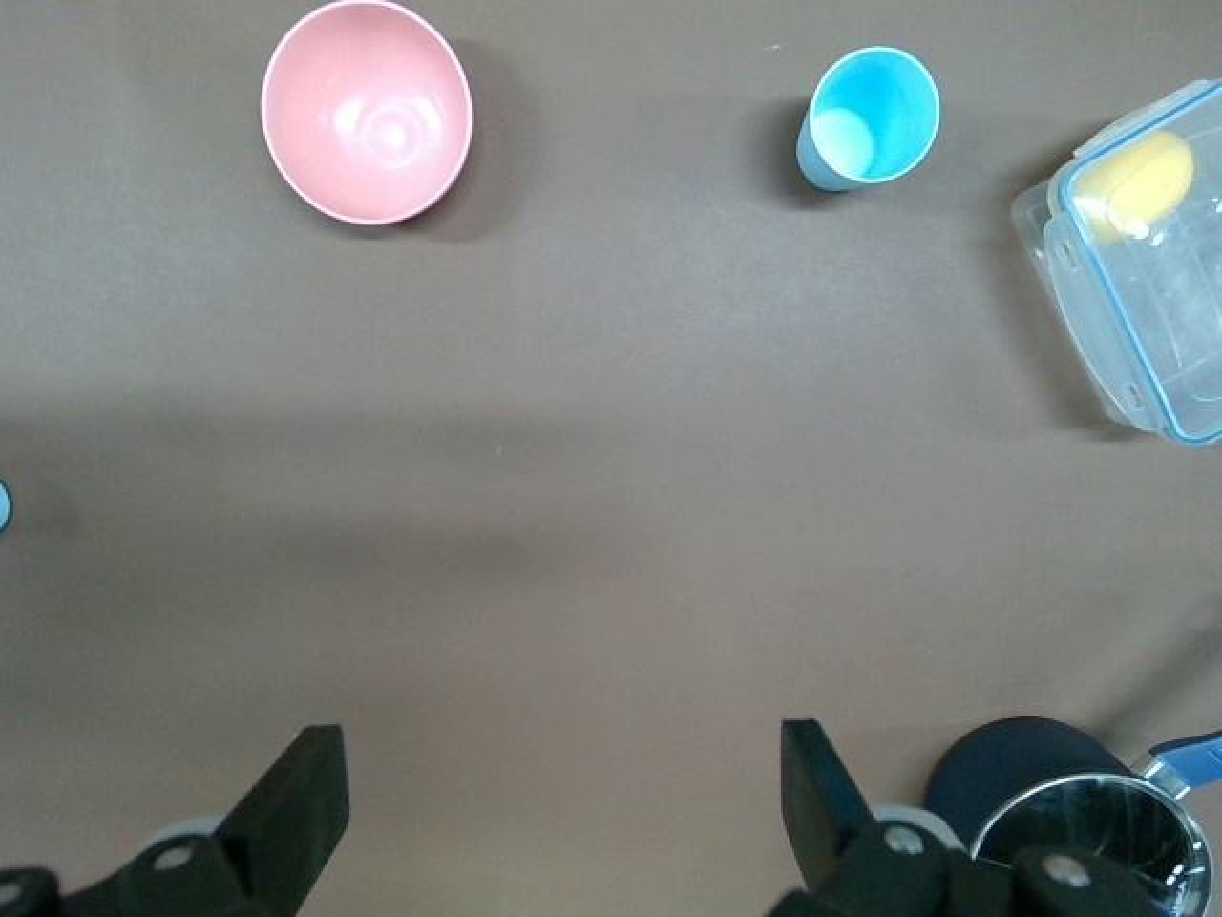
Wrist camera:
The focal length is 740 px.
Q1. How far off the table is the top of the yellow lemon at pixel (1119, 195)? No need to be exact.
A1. It reaches 3 in.

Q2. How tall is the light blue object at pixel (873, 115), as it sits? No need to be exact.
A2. I'd say 3 in.

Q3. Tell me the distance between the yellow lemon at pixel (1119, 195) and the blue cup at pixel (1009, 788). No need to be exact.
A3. Around 16 in, point to point.

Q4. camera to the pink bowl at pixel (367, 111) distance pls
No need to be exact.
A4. Around 19 in.

